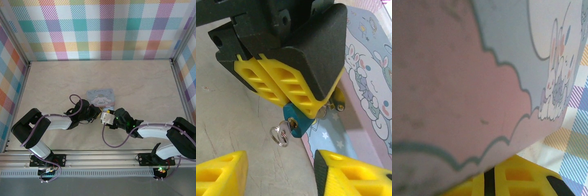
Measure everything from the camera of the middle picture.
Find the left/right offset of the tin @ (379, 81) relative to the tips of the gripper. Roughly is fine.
right 9 cm
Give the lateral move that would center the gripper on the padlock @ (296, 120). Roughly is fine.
right 1 cm
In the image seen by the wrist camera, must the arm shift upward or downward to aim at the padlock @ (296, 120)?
up
